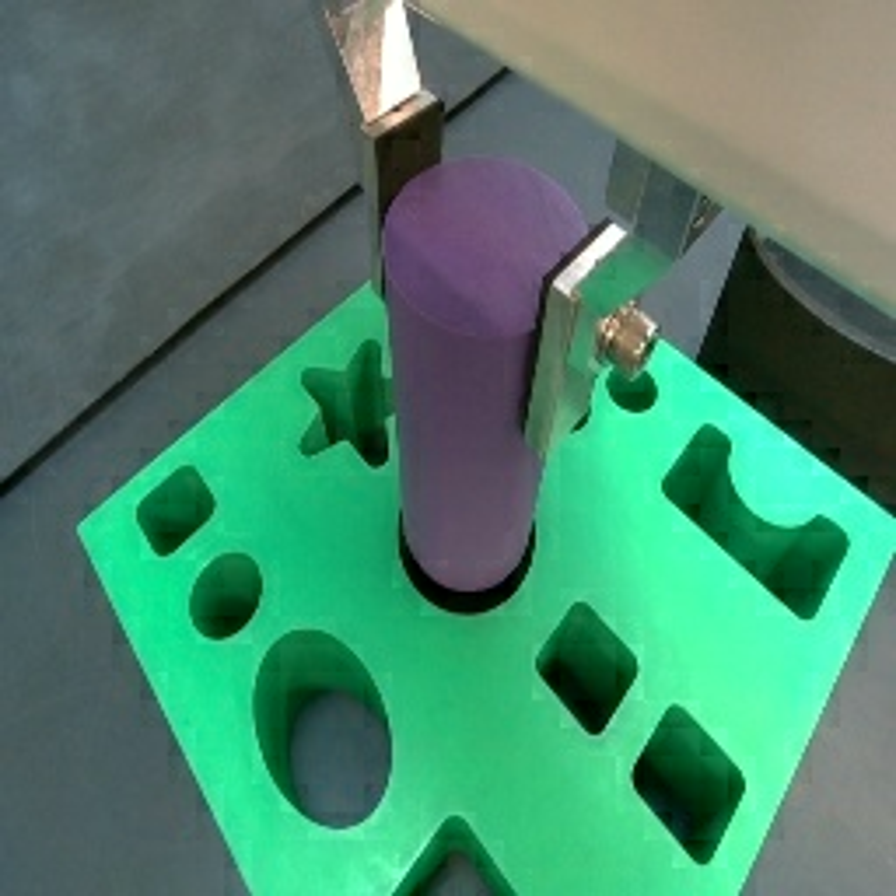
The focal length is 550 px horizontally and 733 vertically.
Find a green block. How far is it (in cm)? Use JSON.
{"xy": [638, 715], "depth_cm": 17.9}
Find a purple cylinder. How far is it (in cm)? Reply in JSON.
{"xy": [470, 243], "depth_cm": 12.9}
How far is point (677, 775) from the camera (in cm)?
20.0
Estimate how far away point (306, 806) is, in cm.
21.2
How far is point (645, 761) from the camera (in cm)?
21.2
